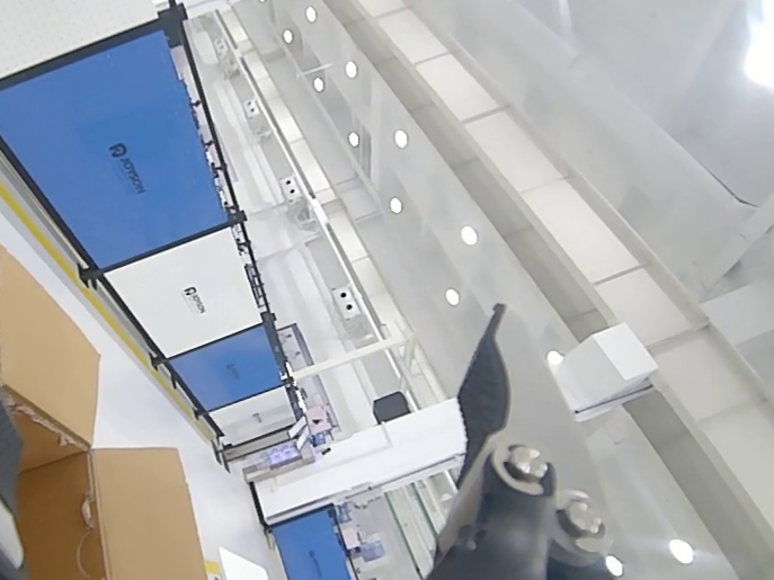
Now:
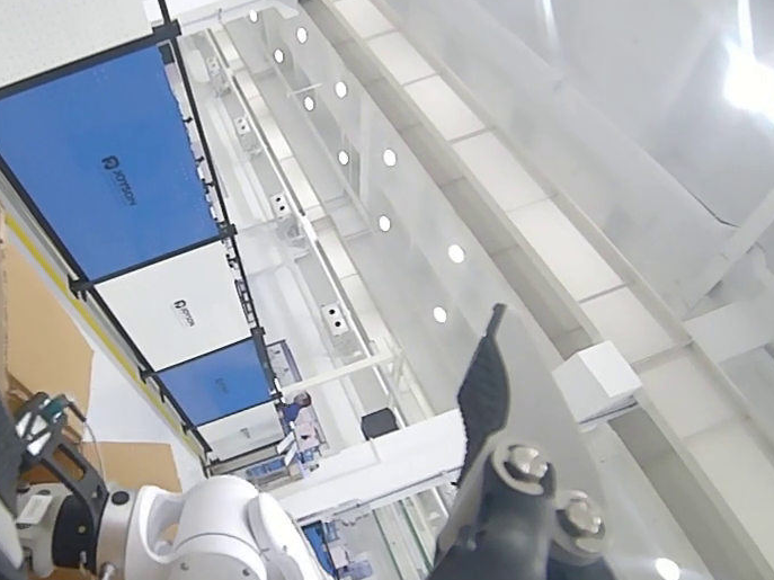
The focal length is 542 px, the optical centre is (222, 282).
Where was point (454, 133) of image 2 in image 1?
[467, 113]
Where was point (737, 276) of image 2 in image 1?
[756, 256]
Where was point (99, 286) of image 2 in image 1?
[109, 274]
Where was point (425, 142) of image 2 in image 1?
[437, 122]
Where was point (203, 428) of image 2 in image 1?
[215, 413]
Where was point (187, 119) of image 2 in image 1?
[195, 103]
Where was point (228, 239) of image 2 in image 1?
[237, 225]
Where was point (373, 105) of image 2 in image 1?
[384, 85]
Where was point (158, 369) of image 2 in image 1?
[169, 356]
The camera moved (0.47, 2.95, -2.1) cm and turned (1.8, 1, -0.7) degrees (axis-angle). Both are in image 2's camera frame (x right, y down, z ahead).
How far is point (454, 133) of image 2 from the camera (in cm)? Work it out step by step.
Match in image 1: (467, 113)
Lens distortion: small
Without the rotation = (467, 113) rotated by (-1.8, -1, 0.7) degrees = (455, 136)
Shift in y = 136 - 133 = 3 px, too small to triangulate
Estimated depth ~ 655.9 cm
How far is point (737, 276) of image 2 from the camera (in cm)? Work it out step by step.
Match in image 1: (756, 256)
Lens distortion: too large to triangulate
Estimated depth ~ 449.2 cm
